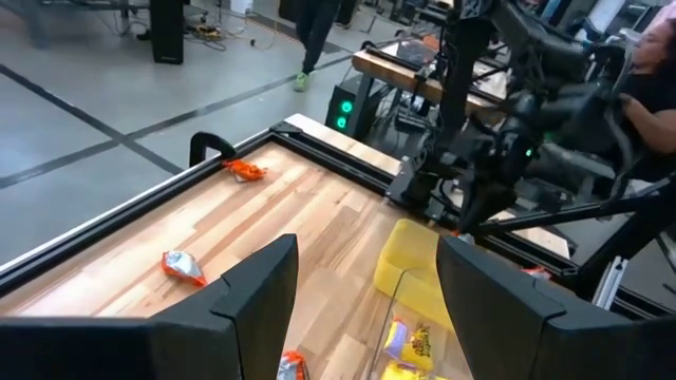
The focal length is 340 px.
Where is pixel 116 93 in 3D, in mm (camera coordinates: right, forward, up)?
(-1664, 2524, 742)

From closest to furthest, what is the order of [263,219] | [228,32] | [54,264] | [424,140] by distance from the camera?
[54,264]
[263,219]
[424,140]
[228,32]

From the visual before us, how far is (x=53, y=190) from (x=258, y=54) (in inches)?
113.35

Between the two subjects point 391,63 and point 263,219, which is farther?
point 391,63

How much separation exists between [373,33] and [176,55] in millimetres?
3454

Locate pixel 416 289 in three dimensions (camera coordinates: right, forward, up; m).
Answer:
(0.114, 0.507, -0.144)

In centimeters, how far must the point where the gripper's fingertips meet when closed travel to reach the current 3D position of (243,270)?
4.5

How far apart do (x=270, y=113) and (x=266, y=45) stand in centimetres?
190.9

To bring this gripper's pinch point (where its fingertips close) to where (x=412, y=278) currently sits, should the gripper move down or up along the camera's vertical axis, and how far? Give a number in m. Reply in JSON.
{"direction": "down", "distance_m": 0.106}

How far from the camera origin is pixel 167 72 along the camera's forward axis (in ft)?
9.962

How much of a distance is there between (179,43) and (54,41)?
100.1 cm

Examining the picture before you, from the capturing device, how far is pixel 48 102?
2220 millimetres

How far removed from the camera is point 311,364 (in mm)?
430

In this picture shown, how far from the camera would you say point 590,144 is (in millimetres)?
384

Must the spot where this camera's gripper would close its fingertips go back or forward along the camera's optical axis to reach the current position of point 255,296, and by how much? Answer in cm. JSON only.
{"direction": "back", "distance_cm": 4.3}

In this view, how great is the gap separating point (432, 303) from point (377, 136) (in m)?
2.299

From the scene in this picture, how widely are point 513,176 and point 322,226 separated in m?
0.335

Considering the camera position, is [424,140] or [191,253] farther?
[424,140]

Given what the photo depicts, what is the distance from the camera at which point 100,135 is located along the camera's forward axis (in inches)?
82.33

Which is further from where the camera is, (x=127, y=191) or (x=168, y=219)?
(x=127, y=191)

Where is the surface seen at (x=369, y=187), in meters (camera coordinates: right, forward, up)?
(0.065, 0.774, 0.013)

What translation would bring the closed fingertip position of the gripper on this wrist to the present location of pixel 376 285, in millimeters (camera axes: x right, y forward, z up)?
(49, 443, -130)

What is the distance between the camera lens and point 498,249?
2.308 feet

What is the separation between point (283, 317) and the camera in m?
0.089

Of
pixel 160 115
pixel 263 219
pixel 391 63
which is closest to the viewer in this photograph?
pixel 263 219

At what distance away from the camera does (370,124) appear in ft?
8.246

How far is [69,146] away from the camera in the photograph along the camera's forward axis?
1.938 m
